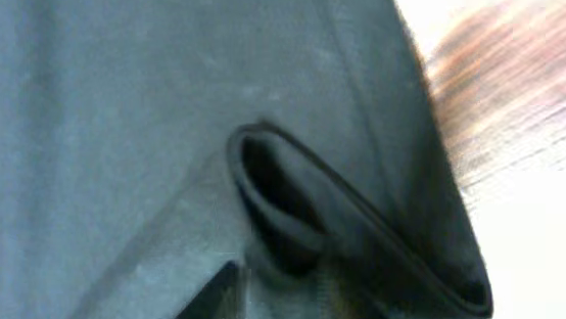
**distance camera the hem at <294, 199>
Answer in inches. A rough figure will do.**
~4in

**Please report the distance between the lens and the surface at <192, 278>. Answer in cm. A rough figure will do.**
~13cm

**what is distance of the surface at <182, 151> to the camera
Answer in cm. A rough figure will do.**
~11cm

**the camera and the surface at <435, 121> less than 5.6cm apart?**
no

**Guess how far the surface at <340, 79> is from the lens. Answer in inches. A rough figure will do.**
~3in

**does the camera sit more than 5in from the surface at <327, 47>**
no

